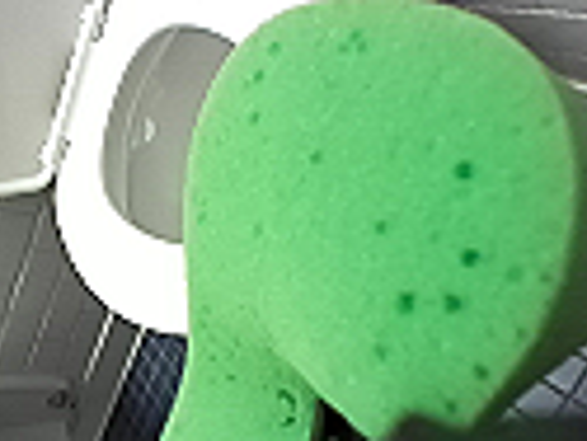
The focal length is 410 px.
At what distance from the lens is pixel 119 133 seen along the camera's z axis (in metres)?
0.520

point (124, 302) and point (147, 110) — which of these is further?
point (147, 110)

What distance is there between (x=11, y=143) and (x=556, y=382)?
0.771 metres

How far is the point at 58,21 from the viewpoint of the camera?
502 millimetres

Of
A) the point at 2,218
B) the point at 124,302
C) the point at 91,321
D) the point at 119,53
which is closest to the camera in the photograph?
the point at 124,302

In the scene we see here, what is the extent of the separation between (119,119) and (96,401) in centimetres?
91.4

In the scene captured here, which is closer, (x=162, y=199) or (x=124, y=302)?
(x=124, y=302)

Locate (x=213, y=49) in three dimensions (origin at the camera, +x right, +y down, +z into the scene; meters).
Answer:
(-0.101, -0.216, 0.516)

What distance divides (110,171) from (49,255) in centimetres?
46.2

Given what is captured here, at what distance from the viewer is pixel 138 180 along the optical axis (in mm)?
541

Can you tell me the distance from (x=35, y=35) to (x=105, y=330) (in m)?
0.743

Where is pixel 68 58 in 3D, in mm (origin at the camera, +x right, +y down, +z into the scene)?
(-288, -207, 518)

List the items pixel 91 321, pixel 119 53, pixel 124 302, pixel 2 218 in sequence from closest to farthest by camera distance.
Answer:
pixel 124 302 < pixel 119 53 < pixel 2 218 < pixel 91 321

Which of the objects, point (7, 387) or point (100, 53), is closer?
point (100, 53)

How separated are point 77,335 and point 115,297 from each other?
69.4 centimetres

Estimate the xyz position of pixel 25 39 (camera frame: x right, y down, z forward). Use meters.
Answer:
(-0.330, -0.223, 0.497)

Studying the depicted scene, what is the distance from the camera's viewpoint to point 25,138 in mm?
524

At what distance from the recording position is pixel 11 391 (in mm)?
911

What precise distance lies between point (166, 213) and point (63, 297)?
53.5 cm

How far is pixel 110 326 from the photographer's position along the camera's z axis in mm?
1030

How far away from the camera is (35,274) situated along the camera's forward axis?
0.841 m

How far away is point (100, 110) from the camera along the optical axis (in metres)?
0.498

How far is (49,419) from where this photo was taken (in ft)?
3.301
